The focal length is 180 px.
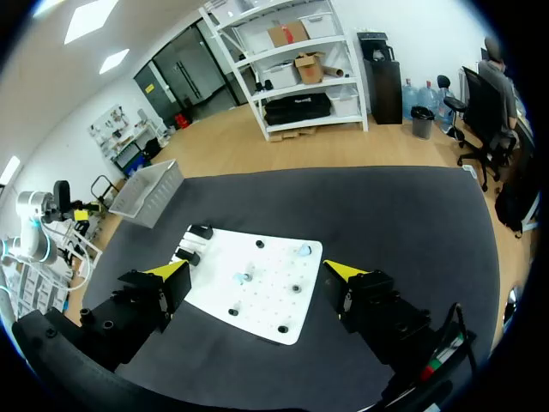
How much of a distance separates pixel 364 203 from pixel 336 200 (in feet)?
0.169

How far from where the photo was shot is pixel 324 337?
0.173 m

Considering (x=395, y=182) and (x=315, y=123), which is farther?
(x=315, y=123)

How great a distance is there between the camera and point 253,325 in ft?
0.702

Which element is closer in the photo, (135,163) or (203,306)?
(203,306)

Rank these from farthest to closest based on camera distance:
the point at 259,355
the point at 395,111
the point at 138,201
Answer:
1. the point at 395,111
2. the point at 138,201
3. the point at 259,355

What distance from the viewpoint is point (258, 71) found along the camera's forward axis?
170.8 cm

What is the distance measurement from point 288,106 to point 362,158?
3.109 ft

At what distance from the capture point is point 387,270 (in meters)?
0.195

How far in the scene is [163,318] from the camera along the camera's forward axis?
0.202 ft

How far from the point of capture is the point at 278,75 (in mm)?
1391

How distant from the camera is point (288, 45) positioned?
45.04 inches

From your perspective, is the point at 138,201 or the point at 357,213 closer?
the point at 357,213

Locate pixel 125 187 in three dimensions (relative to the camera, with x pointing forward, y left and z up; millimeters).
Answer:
(626, 597, 56)

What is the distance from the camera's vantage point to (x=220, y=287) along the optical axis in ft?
0.898

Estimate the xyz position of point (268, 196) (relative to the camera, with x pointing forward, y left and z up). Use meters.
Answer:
(0.381, -0.013, 0.009)

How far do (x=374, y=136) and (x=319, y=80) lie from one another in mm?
742

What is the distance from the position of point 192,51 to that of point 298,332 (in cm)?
429.2

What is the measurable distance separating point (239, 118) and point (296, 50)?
67.77 inches

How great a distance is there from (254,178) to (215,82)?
3768 millimetres

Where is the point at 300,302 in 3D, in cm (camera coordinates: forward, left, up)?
(21.6, -5.1, -13.9)

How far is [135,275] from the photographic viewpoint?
0.065 metres

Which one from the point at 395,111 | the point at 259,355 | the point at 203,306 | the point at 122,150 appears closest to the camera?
the point at 259,355
